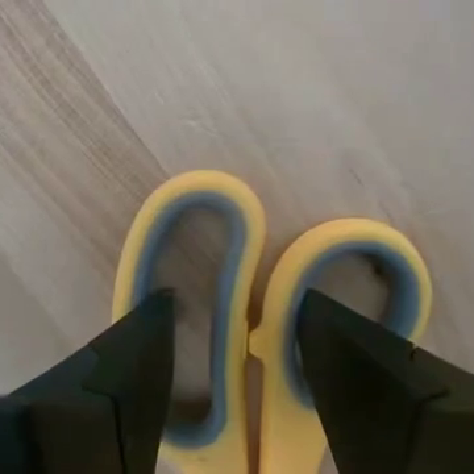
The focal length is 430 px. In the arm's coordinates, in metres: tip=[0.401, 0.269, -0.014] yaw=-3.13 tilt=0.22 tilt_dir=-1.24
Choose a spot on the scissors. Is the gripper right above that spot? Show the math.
Scissors: pixel (204, 445)
Going straight down, the gripper lands at: (238, 308)
Error right in the picture ≈ -0.008 m
Error up in the picture ≈ -0.032 m
Picture right, in the arm's axes = (cos(yaw), sin(yaw)) = (cos(-3.13), sin(-3.13)) = (-1.000, -0.012)
Picture up, in the arm's axes = (-sin(yaw), cos(yaw)) = (0.012, -1.000)
Move = error right × picture right + error up × picture up = -0.008 × (-1.000, -0.012) + (-0.032) × (0.012, -1.000) = (0.008, 0.032) m
Goal = tip + move = (0.401, 0.269) + (0.008, 0.032) = (0.409, 0.301) m
Length of the move = √(0.008² + 0.032²) = 0.033 m
Lined up (within 0.02 m)? 0.033 ≥ 0.02, so no
